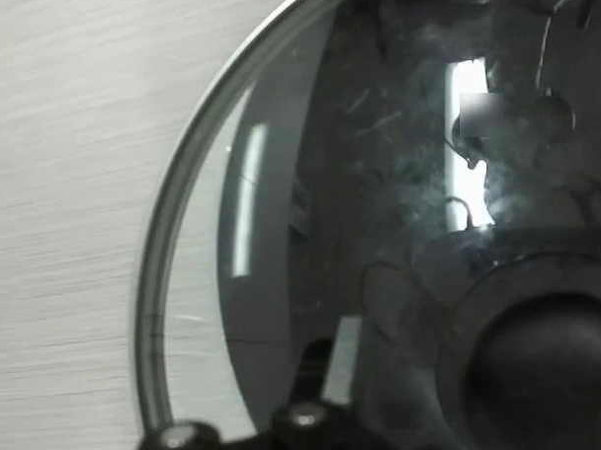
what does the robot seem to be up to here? it seems to be reaching for a glass lid lying on the table.
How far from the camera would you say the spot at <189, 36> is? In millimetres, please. 358 mm
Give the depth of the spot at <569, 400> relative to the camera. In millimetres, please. 154 mm
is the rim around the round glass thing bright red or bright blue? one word silver
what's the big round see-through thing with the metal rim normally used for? covering a pot or pan
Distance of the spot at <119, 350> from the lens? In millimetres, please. 415 mm
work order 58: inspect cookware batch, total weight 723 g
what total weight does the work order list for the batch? 723 g
